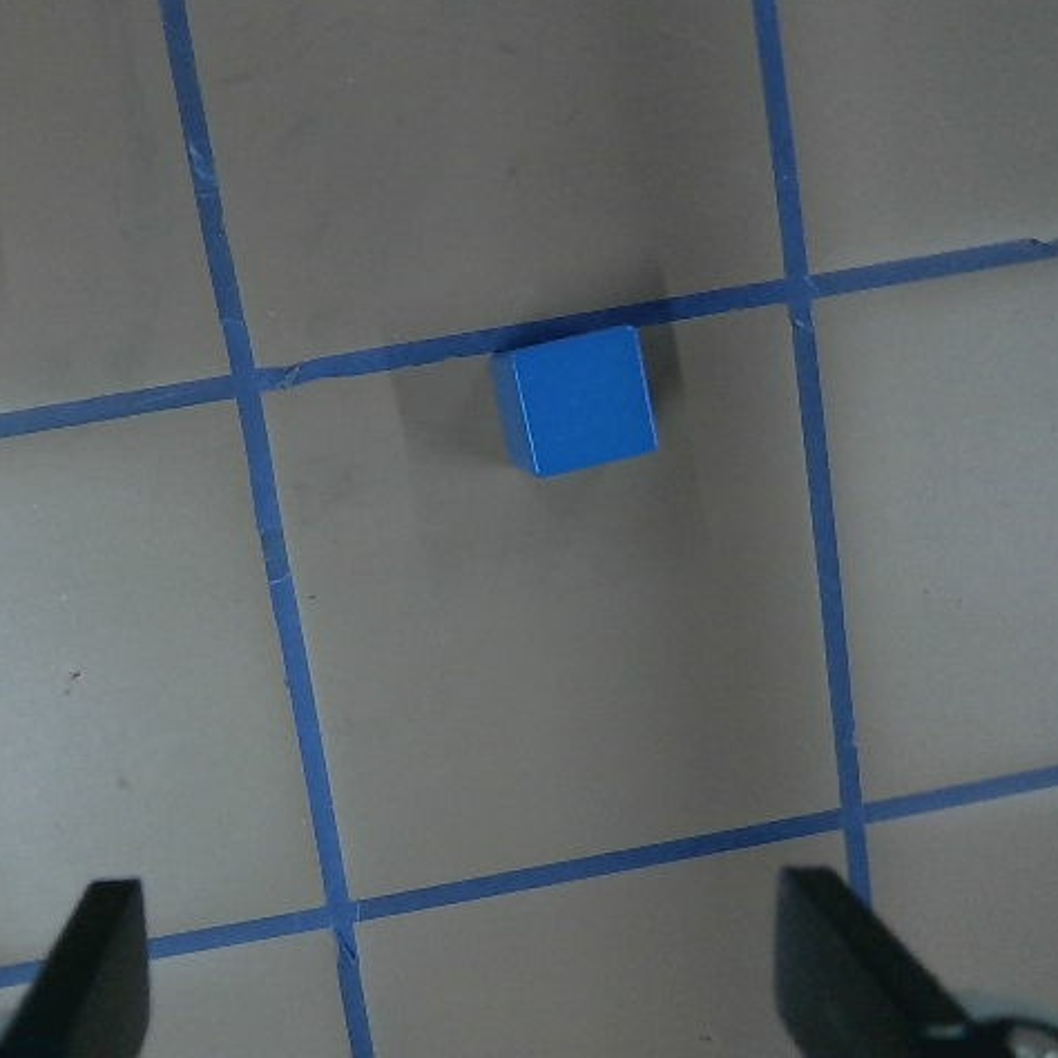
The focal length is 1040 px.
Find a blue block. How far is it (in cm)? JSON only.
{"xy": [574, 393], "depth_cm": 39.3}
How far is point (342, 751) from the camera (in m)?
0.46
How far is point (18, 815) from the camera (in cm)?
45.3
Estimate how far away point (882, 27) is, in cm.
43.0
